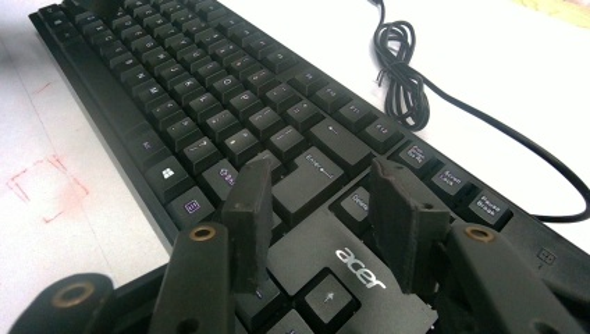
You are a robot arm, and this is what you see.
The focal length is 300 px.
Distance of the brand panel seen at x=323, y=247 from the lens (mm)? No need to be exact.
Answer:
about 127 mm
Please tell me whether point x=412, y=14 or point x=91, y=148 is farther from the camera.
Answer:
point x=412, y=14
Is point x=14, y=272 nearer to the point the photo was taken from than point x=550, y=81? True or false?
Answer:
true
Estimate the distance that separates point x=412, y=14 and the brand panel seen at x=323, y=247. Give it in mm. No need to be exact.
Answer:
about 246 mm
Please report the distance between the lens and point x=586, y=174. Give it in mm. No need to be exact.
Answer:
about 171 mm
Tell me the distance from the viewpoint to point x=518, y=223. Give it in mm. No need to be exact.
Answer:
about 130 mm
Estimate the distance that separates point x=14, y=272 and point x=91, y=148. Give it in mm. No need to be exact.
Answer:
about 74 mm
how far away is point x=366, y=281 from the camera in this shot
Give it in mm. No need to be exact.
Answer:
about 118 mm
